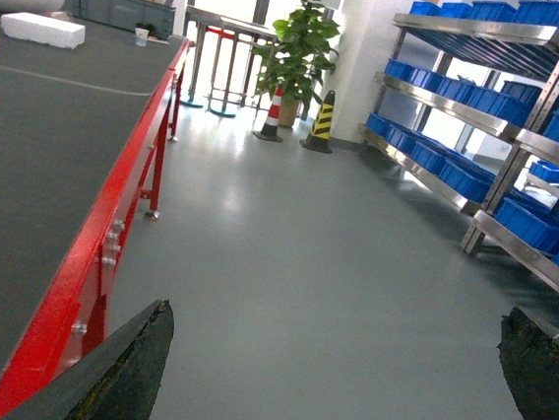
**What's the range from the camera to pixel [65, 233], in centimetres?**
54.8 cm

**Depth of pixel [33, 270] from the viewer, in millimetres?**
464 mm

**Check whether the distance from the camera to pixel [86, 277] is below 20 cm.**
no

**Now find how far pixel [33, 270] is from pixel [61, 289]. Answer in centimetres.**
4.9 cm

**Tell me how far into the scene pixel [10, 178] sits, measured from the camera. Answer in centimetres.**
64.2 cm

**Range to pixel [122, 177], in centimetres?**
74.4 cm

